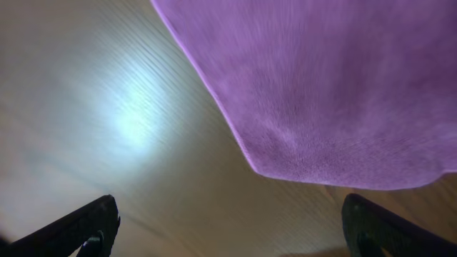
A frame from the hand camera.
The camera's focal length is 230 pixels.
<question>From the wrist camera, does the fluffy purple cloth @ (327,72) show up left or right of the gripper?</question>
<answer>Right, that's it.</answer>
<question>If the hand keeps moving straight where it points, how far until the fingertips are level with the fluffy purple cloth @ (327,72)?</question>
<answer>It's 0.119 metres.</answer>
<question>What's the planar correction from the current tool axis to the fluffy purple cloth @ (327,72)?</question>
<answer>It's 0.082 metres to the right and 0.034 metres up in the gripper's frame.</answer>
